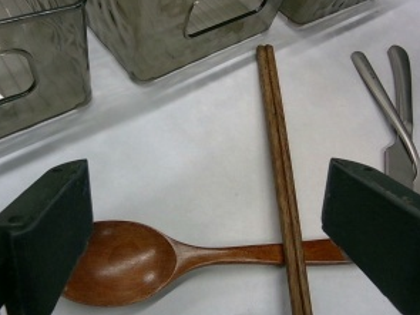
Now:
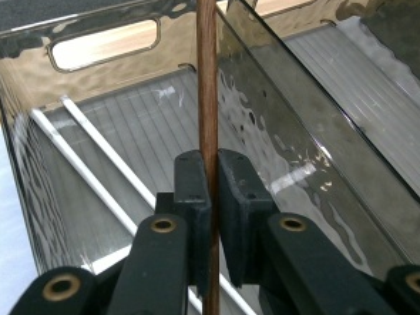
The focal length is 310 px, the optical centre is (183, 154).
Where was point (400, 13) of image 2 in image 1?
out of view
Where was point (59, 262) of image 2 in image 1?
out of view
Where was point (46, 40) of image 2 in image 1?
out of view
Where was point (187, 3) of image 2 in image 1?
out of view
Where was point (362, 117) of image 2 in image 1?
out of view
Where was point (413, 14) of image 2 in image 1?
out of view
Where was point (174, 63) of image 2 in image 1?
out of view
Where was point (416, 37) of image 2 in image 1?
out of view
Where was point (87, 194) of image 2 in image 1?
out of view
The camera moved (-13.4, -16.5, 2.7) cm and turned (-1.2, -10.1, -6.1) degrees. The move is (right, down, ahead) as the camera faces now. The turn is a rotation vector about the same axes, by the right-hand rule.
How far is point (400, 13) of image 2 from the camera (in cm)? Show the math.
In image 1: out of view, so can't triangulate
Depth by eye: about 28.6 cm
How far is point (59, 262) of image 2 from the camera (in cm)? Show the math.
In image 1: out of view, so can't triangulate
Depth by eye: about 16.2 cm
